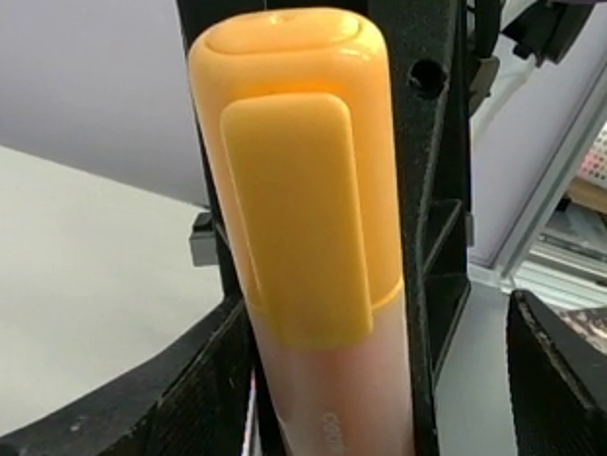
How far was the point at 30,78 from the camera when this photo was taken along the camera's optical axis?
85.6cm

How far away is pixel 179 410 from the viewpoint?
96mm

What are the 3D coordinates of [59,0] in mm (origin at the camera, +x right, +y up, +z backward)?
(-249, 234, -809)

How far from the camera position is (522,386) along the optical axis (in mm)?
122

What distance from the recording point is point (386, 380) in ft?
0.397

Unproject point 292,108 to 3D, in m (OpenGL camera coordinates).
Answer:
(-0.001, 0.014, -0.088)

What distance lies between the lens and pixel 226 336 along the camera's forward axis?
0.124 m

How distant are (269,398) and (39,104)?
809 millimetres

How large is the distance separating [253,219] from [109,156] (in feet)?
2.747

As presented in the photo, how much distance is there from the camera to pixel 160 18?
0.816 metres

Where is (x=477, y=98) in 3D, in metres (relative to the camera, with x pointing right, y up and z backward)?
(0.077, 0.057, -0.329)

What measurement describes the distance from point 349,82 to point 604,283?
1.051m

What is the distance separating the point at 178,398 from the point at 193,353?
1.6 centimetres

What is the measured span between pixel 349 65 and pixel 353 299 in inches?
1.35

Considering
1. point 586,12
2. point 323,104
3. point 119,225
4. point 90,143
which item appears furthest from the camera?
point 90,143

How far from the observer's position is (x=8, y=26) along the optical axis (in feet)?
2.705

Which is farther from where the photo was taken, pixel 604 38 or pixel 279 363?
pixel 604 38

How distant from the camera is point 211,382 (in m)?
0.112

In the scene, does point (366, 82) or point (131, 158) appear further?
point (131, 158)

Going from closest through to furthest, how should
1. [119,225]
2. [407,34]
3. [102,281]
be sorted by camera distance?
[407,34] < [102,281] < [119,225]

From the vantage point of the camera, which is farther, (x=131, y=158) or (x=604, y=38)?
(x=131, y=158)

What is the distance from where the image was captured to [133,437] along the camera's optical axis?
8.4 centimetres

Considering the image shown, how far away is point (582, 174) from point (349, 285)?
3.536 feet
